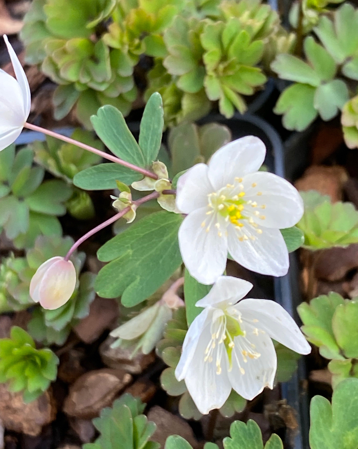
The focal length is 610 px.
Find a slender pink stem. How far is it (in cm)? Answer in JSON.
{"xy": [92, 150], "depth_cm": 7.8}
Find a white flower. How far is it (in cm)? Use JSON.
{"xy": [236, 212], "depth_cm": 7.9}
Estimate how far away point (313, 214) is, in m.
0.094
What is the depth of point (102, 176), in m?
0.082
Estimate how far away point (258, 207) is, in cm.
7.7
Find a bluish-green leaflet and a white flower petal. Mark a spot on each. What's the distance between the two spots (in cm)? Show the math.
Bluish-green leaflet: pixel (139, 259), depth ≈ 8.2 cm
White flower petal: pixel (206, 377), depth ≈ 7.7 cm
Difference in the image plane ≈ 1.7 cm
Depth difference = 8.2 - 7.7 = 0.5 cm
Straight-line distance = √(difference in the image plane² + depth difference²) = √(1.7² + 0.5²) = 1.8 cm
